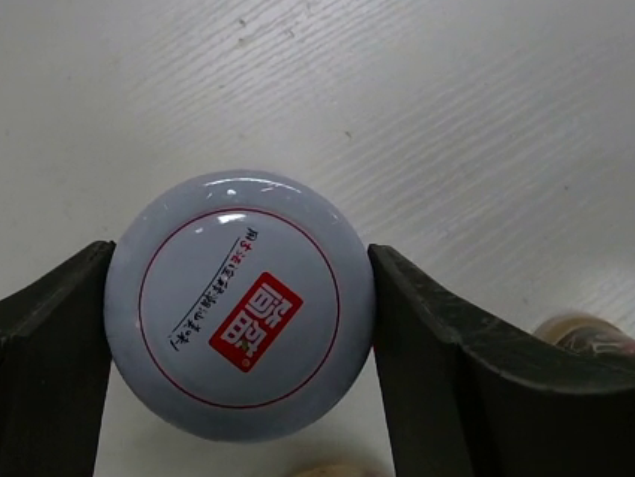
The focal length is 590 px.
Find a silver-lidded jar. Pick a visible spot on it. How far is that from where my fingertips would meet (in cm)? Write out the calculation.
Where the fingertips would meet: pixel (247, 256), depth ≈ 14.9 cm
Silver-lidded jar: pixel (238, 307), depth ≈ 12.3 cm
Forward = object depth - fingertip depth = 12.3 - 14.9 = -2.6 cm
Right of the fingertips ≈ -0.1 cm
Down from the fingertips ≈ 0.8 cm
Straight-line distance = √(forward² + right² + down²) = √((-2.6)² + (-0.1)² + 0.8²) = 2.7 cm
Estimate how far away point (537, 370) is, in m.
0.071
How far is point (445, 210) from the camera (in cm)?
22.1
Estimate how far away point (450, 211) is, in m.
0.221
